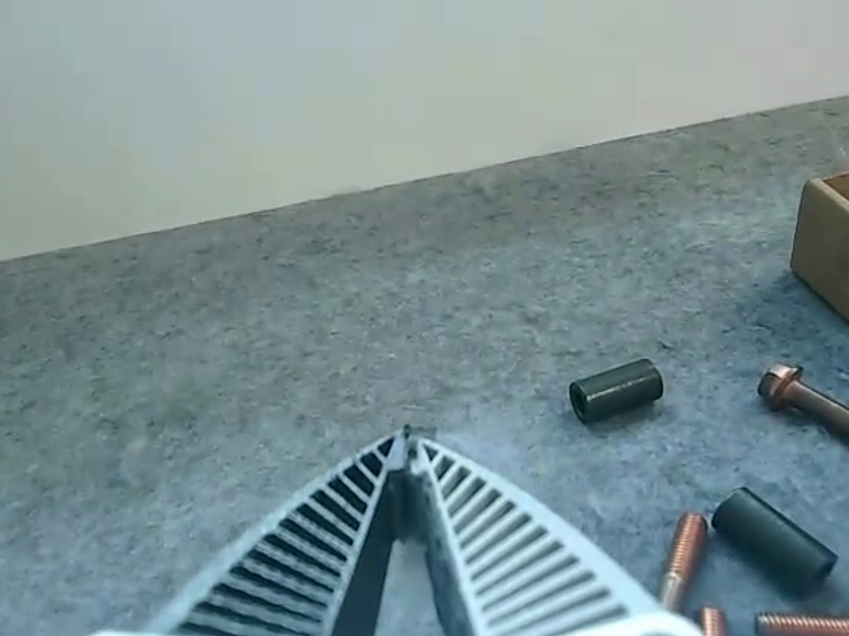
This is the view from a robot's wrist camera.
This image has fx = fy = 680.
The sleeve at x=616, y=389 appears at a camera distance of 27 cm.
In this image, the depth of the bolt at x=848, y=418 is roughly 26 cm.
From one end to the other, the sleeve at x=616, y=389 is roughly 4 cm.
